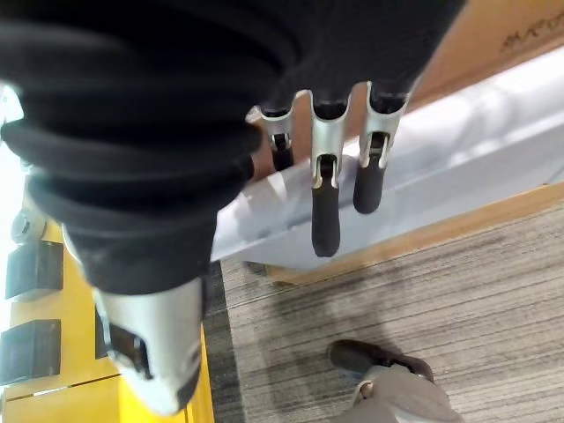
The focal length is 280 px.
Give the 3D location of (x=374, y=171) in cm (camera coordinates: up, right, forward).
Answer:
(2.7, 5.2, 13.8)

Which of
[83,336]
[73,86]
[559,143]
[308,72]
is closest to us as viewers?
[73,86]

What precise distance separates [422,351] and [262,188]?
502mm

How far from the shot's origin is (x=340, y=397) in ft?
1.75

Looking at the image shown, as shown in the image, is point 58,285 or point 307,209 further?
point 58,285

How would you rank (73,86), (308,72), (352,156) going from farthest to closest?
(352,156) > (308,72) > (73,86)

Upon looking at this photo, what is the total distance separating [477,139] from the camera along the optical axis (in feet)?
0.47

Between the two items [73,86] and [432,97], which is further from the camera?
[432,97]

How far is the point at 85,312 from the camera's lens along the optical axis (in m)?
0.52

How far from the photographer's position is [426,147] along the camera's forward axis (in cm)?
14.6

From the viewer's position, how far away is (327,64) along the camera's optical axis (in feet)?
0.23

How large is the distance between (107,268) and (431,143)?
15.5cm

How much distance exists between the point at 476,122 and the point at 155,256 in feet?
0.53

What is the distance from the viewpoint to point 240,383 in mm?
605

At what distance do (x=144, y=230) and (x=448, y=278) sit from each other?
0.58 metres

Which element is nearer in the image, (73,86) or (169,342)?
(73,86)

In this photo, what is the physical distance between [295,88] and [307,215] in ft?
0.30

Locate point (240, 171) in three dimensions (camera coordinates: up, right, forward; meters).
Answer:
(0.013, -0.007, 0.068)

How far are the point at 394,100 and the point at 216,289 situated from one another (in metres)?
0.63

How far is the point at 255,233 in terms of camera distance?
0.17 metres

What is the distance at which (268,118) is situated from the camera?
0.14 metres

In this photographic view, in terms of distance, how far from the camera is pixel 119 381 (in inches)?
17.80

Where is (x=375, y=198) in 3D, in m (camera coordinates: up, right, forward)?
(0.015, 0.057, 0.150)
